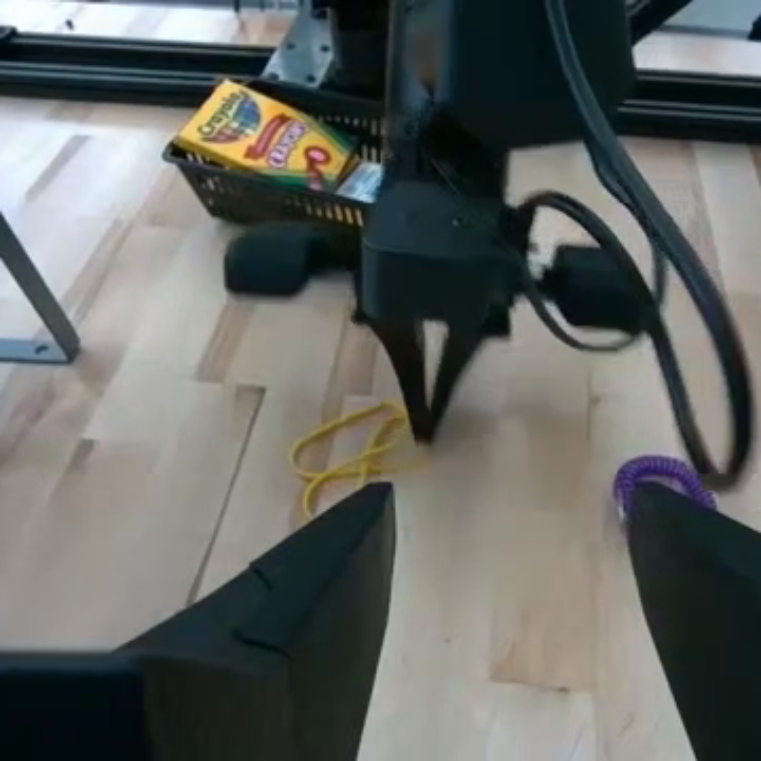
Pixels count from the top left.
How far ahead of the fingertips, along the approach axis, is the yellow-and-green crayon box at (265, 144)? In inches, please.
14.4 inches.
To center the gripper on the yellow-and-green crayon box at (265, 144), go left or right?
Left.
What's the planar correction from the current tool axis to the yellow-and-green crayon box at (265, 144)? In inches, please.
Left 5.2 inches and up 2.0 inches.
